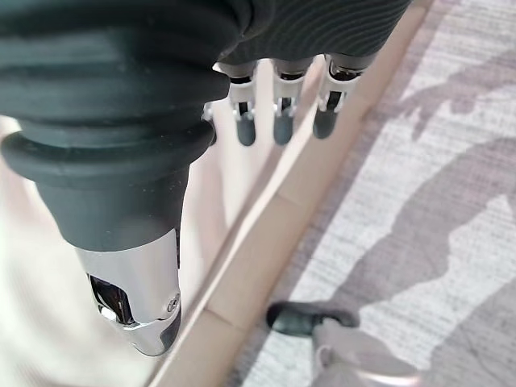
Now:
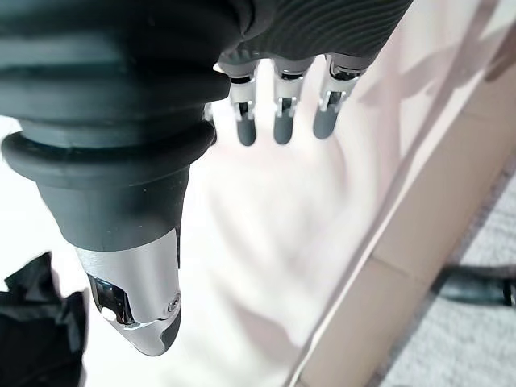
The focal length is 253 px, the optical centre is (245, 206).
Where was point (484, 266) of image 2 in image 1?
[304, 302]
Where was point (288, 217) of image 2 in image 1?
hidden
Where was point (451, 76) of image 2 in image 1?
[268, 163]
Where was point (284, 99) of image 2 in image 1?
on the gripper
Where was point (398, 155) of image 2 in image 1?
[226, 221]
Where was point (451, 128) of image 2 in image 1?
[269, 201]
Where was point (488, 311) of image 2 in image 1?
[304, 340]
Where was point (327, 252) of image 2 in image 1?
hidden
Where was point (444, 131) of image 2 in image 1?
[264, 203]
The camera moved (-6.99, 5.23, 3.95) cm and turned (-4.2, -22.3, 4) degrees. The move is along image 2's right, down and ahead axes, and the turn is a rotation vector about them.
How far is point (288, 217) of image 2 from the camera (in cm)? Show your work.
In image 1: hidden, so can't triangulate
Estimated depth ~ 27.1 cm
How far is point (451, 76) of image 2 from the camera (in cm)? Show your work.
In image 1: (268, 163)
Lens distortion: small
Without the rotation = (268, 163) rotated by (4.2, 22.3, -4) degrees = (374, 131)
Disparity in x = 374 - 451 = -77 px
Pixels from centre = 374 - 245 = 129 px
Depth = (focal length * move right - pixels from centre * move ahead) / disparity = (253 * (-6.99) - 129 * 3.95) / (-77) = (-1768.47 - 509.55) / (-77) = -2278.02 / (-77) = 29.6 cm
